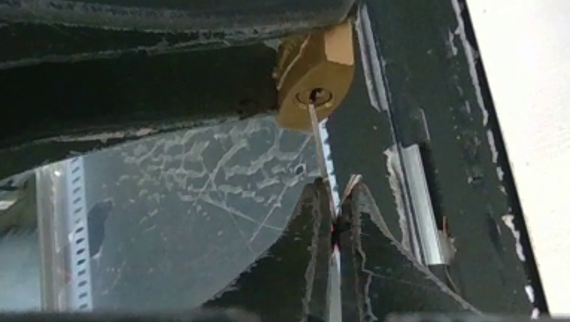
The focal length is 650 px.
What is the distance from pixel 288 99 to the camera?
5.78 inches

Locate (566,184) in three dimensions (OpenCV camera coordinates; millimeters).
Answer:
(137, 11, 303)

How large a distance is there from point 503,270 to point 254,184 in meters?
0.206

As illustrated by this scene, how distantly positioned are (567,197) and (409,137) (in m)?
0.101

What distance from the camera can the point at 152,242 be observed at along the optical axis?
57.7 centimetres

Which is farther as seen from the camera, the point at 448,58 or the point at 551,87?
the point at 448,58

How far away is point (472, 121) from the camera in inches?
13.54

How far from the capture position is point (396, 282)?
8.9 centimetres

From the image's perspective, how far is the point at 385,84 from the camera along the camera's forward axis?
15.30 inches

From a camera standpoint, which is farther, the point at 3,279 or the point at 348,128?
the point at 3,279

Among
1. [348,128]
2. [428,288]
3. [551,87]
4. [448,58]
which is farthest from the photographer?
[348,128]

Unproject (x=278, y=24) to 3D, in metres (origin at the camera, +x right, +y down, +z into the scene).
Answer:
(-0.001, -0.028, 0.129)

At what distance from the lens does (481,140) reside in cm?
33.9

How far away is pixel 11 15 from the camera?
10.5 centimetres

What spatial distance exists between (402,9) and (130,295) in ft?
1.209

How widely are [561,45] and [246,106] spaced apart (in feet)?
0.707

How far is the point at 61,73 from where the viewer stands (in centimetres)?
14.5

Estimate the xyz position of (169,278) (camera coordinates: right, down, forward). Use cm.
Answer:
(-9.4, 9.7, 55.5)

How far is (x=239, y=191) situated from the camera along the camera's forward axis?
19.25 inches

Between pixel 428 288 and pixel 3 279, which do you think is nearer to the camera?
pixel 428 288

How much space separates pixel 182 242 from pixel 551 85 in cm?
33.3

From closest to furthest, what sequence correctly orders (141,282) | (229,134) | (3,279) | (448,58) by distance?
(448,58) < (229,134) < (141,282) < (3,279)

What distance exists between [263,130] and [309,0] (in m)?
0.340
